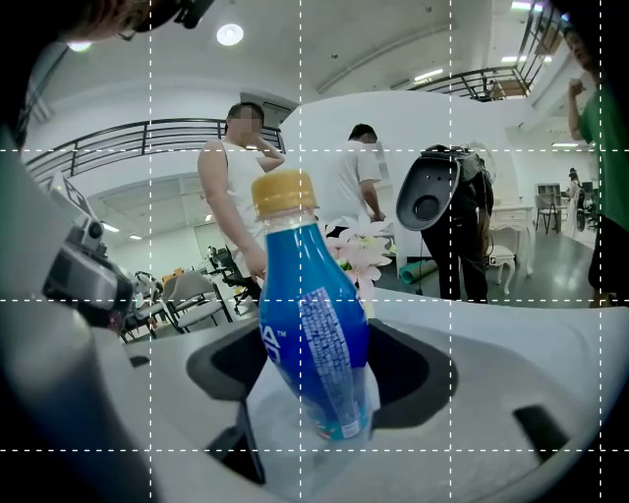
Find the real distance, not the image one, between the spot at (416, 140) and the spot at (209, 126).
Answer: 149.0in.
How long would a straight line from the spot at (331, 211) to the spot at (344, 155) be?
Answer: 17.0in.
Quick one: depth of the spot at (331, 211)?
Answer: 44.1in.
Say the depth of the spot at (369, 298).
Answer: 7.9in.
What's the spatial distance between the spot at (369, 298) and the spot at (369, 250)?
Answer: 2.8in.
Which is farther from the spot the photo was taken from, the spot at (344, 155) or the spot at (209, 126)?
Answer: The spot at (209, 126).
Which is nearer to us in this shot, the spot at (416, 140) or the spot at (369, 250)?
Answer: The spot at (369, 250).
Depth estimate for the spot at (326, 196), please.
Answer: 44.6in.
